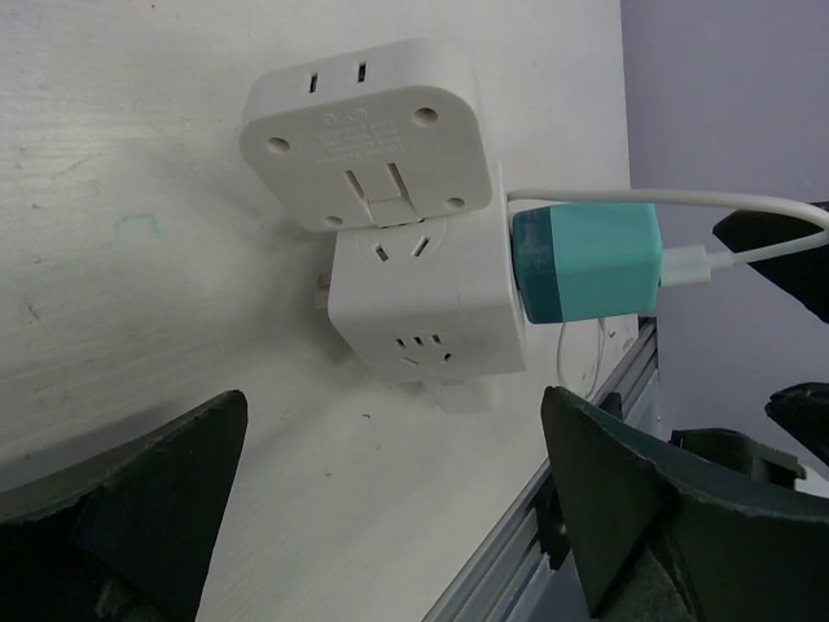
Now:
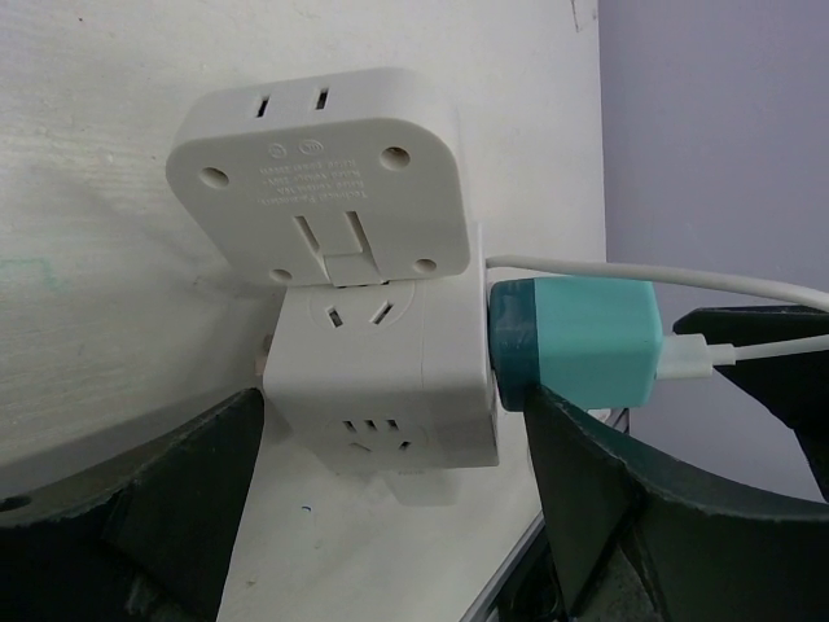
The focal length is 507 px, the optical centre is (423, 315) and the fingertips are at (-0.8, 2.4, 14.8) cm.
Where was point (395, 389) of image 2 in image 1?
[436, 310]
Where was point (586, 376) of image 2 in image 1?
[598, 288]
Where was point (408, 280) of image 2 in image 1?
[441, 217]
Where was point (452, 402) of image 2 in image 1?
[485, 317]
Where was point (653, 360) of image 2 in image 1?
[656, 271]
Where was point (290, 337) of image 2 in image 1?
[345, 273]
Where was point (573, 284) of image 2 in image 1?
[584, 210]
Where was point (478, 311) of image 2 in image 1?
[502, 239]
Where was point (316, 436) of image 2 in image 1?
[373, 354]
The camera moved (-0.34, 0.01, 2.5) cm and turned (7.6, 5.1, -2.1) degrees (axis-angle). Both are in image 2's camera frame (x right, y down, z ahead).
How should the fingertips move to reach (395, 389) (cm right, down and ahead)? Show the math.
Match in image 1: (436, 310)
Lens distortion: small
Without the rotation = (436, 310) rotated by (-7.6, -5.1, 2.1) degrees = (390, 377)
Shift in y = 377 − 389 = -12 px
Pixels from centre = 377 − 315 = 62 px
Depth = (focal length × move down − pixels from centre × move ahead) / shift = (507 × 0.01 − 62 × 2.5) / (-12) = (5.07 − 155) / (-12) = -149.93 / (-12) = 12.5 cm
Right of the camera = (x − centre x) × depth / focal length = (395 − 423) × 12.5 / 507 = -0.7 cm
Down from the camera = (y − centre y) × depth / focal length = (389 − 315) × 12.5 / 507 = 1.8 cm
Offset = (right, down, depth) − fingertips = (-0.7, 1.8, 12.5) − (-0.8, 2.4, 14.8) = (0.1, -0.6, -2.3) cm
Between the fingers? no
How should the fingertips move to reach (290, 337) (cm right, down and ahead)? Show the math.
Match in image 1: (345, 273)
Lens distortion: small
Without the rotation = (345, 273) rotated by (-7.6, -5.1, 2.1) degrees = (299, 337)
Shift in x = 299 − 290 = 9 px, too small to triangulate
Estimated depth ≈ 13.7 cm
Right of the camera = (x − centre x) × depth / focal length = (290 − 423) × 13.7 / 507 = -3.6 cm
Down from the camera = (y − centre y) × depth / focal length = (337 − 315) × 13.7 / 507 = 0.6 cm
Offset = (right, down, depth) − fingertips = (-3.6, 0.6, 13.7) − (-0.8, 2.4, 14.8) = (-2.8, -1.8, -1.1) cm
Between the fingers? no
